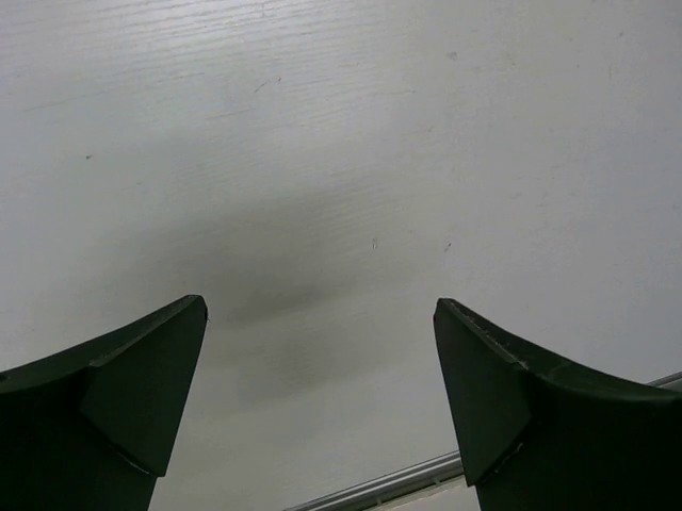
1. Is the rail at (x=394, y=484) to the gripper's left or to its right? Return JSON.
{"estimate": "right"}
